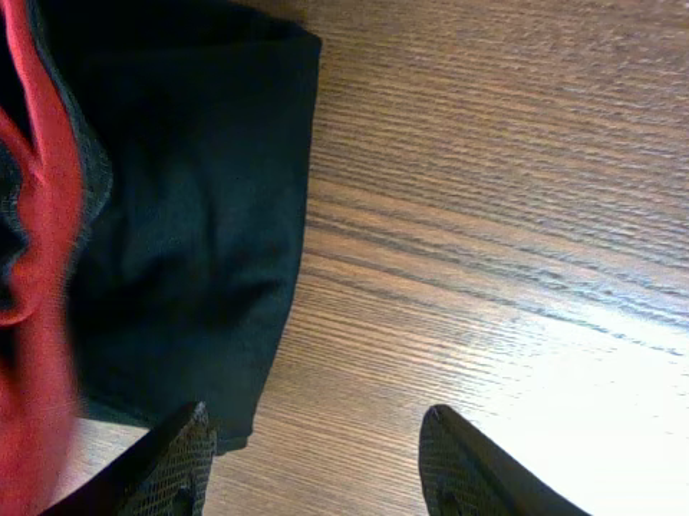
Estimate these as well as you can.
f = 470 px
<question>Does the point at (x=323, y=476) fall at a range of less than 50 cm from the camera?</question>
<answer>yes</answer>
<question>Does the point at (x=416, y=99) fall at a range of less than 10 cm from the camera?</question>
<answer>no</answer>
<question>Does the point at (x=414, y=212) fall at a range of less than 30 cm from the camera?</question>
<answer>yes</answer>
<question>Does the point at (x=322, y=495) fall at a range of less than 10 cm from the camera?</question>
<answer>no</answer>
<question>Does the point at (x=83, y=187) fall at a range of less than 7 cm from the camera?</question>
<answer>no</answer>
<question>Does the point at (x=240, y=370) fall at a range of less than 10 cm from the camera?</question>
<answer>no</answer>
